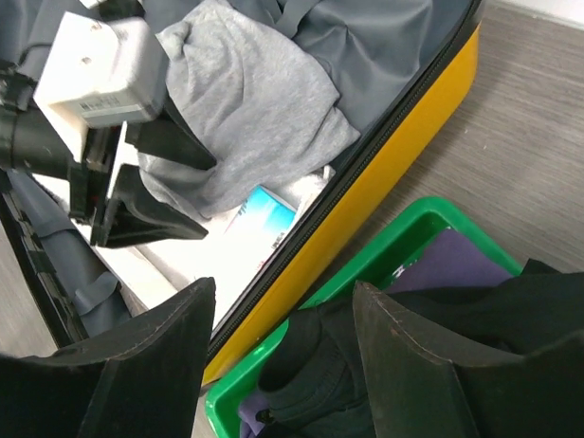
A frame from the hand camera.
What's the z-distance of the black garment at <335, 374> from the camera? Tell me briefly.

0.232 metres.

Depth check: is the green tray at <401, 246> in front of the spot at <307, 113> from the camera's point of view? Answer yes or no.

Yes.

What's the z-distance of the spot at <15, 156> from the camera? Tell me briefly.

Its depth is about 0.212 metres.

